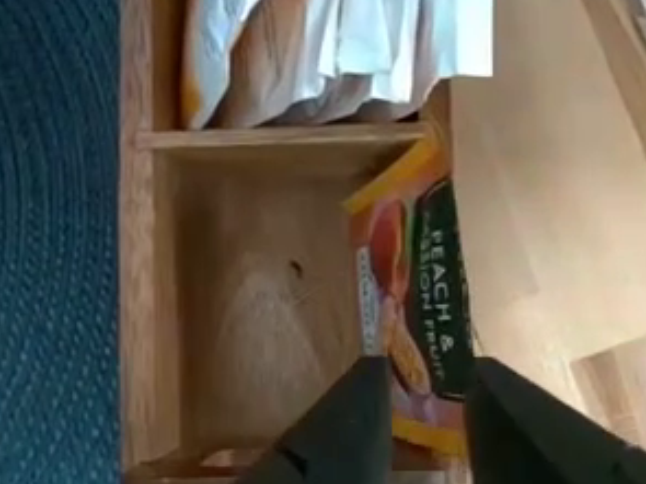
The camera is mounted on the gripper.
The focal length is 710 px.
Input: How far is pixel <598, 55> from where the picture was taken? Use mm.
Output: 212 mm.
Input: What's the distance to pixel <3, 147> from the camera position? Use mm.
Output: 227 mm.
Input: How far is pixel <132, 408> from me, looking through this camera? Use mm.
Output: 151 mm.
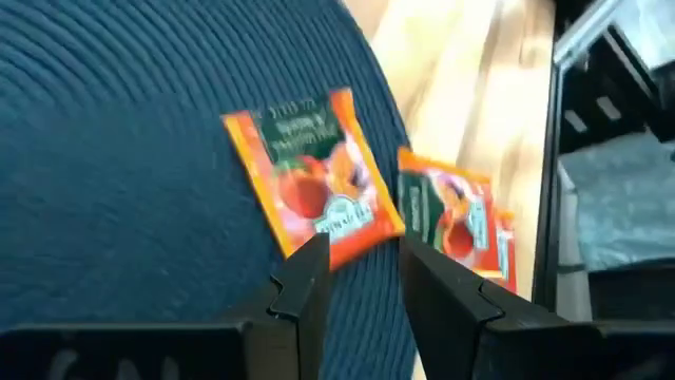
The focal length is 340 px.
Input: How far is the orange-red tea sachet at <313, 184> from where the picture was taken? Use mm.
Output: 154 mm.
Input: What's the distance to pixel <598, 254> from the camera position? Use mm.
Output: 1783 mm.
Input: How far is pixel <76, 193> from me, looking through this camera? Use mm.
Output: 108 mm.
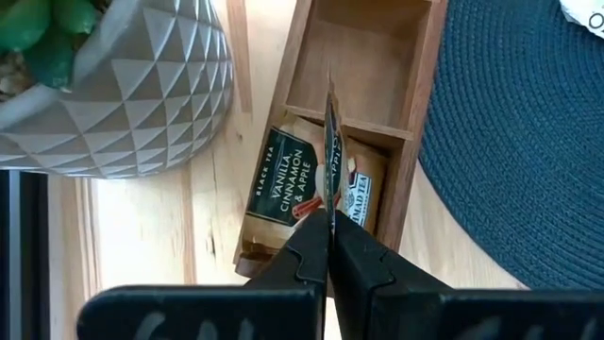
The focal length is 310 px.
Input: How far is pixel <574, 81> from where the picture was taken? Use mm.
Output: 209 mm.
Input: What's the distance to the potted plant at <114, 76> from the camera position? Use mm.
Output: 91 mm.
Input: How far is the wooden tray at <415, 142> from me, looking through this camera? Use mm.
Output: 160 mm.
